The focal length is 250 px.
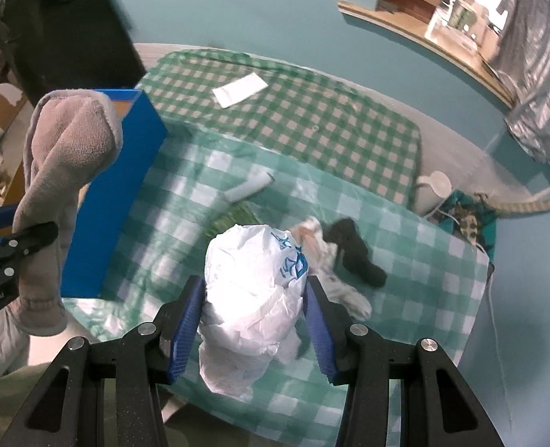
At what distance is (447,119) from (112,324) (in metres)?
1.117

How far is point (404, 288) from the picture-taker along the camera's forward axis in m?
0.320

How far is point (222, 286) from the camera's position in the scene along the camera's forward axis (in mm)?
101

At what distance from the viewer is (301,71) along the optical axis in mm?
808

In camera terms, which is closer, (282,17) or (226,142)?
(226,142)

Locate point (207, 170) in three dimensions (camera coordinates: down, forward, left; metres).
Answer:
(-0.081, 0.364, 0.103)

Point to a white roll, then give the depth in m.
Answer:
(248, 186), 0.346 m

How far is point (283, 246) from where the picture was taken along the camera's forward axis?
0.111 m

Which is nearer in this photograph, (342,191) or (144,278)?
(144,278)

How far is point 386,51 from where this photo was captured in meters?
0.590

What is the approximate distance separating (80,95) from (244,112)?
72.9cm

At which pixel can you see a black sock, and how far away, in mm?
[355, 249], 305 mm

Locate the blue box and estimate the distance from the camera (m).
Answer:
[122,184], 0.304 m

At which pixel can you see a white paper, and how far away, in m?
(240, 91), 0.826 m

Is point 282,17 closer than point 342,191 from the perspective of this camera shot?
No

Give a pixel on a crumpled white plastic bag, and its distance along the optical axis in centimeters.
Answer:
[255, 281], 10.0 centimeters

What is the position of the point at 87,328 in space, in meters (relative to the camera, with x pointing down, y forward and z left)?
(0.173, 0.286, 0.296)

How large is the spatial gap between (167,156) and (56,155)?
0.888 feet

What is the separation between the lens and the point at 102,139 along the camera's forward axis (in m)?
0.122

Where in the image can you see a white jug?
[433,189]

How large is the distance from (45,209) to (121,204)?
0.700ft

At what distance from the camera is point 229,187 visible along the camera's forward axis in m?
0.358

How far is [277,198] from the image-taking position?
0.354m
